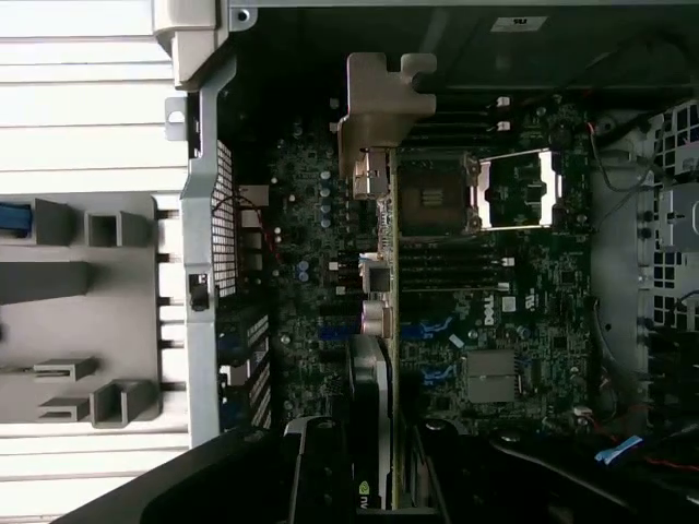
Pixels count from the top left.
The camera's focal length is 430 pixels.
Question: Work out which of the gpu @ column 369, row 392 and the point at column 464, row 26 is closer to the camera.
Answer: Going with the gpu @ column 369, row 392.

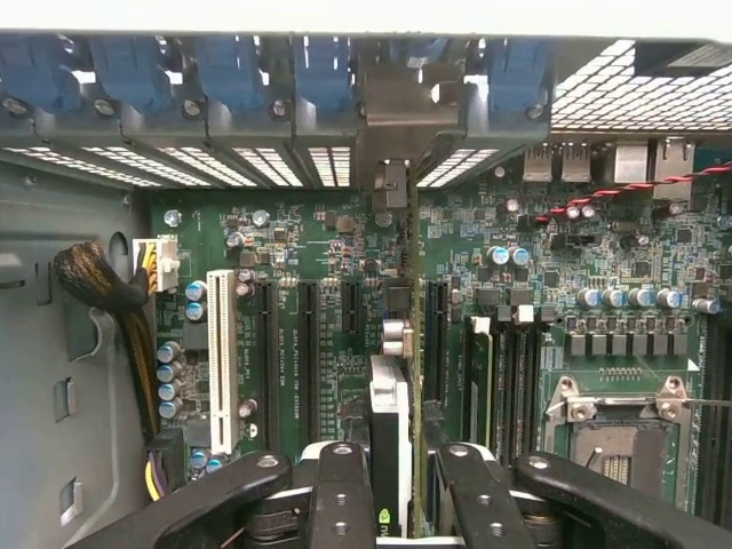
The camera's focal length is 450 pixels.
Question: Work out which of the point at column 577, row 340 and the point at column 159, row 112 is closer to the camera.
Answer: Going with the point at column 159, row 112.

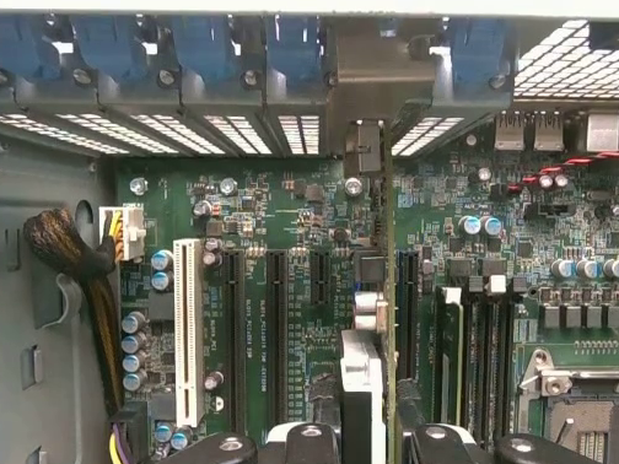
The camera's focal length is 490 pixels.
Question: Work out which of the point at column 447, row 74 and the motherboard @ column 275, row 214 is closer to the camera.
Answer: Going with the point at column 447, row 74.

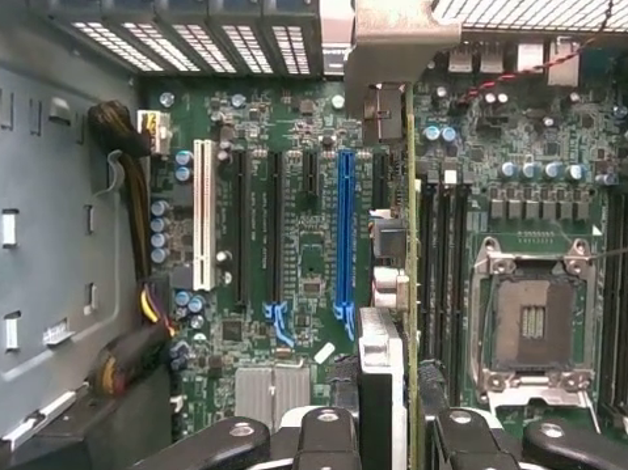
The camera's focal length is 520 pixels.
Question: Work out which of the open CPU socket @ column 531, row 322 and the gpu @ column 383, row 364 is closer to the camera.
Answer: Going with the gpu.

